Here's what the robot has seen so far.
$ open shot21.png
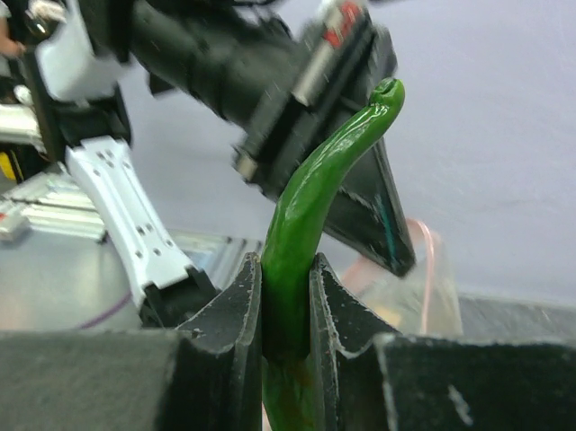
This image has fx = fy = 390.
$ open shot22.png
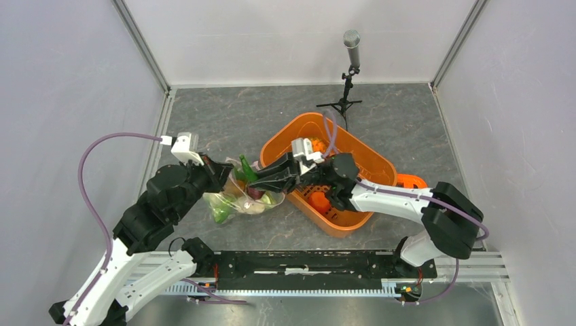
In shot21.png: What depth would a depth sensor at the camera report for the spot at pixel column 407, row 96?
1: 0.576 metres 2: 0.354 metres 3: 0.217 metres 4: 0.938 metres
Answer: 1
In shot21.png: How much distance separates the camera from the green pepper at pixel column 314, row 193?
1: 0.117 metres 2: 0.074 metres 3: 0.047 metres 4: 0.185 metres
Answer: 1
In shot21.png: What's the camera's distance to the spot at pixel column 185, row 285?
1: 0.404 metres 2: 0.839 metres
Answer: 1
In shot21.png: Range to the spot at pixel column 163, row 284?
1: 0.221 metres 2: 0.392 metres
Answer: 2
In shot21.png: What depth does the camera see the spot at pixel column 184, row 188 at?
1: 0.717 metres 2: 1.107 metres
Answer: 1
